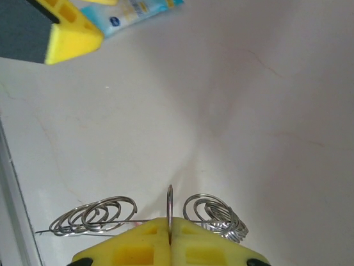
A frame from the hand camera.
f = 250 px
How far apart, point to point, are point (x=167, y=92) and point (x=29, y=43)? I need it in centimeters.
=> Around 25.6 cm.
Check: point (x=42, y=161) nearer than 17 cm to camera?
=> No.
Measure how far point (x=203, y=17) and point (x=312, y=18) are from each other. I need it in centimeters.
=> Around 20.2 cm.
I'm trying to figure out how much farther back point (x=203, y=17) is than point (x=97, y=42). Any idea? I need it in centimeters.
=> Around 29.7 cm.
